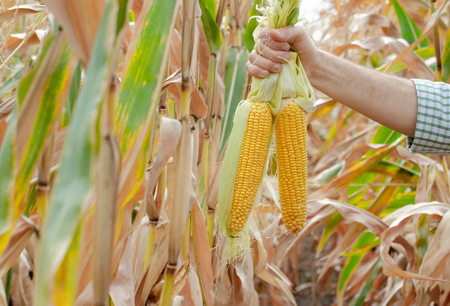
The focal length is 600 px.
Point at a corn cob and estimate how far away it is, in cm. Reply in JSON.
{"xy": [243, 173], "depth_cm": 86.1}
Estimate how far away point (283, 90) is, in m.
0.88
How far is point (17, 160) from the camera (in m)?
0.64
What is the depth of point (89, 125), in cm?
59.4
